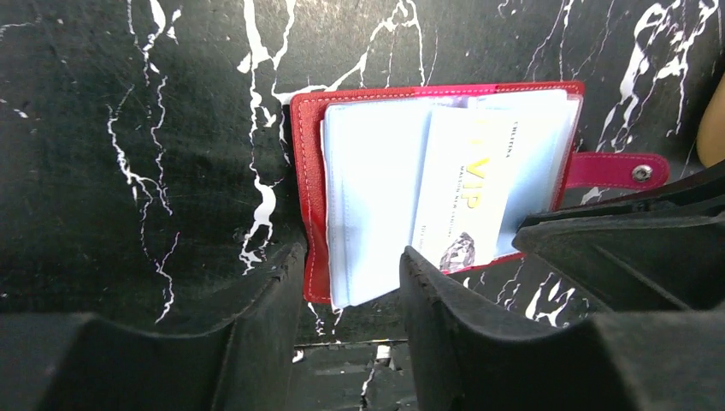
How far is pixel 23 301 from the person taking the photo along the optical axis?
0.480ft

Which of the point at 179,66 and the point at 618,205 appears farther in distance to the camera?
the point at 618,205

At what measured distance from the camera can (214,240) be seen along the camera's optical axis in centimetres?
16.4

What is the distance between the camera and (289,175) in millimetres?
164

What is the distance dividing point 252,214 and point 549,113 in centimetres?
15.7

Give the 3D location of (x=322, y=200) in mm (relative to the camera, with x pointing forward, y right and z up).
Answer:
(165, -15, 4)

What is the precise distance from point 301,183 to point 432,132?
0.064 metres

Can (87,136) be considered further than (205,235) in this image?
No

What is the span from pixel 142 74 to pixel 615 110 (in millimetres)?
246

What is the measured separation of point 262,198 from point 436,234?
8.9cm

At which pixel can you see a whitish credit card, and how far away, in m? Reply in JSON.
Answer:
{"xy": [466, 193], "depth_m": 0.188}

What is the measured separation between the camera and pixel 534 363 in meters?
0.046

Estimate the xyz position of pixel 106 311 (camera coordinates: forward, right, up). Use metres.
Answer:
(0.159, -0.109, -0.044)

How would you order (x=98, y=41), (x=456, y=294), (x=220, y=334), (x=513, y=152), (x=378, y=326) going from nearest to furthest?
(x=220, y=334) → (x=456, y=294) → (x=98, y=41) → (x=513, y=152) → (x=378, y=326)

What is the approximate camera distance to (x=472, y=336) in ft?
0.201

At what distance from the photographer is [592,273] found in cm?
17.8

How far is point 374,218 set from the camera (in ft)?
0.572

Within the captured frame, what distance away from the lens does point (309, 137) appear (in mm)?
154
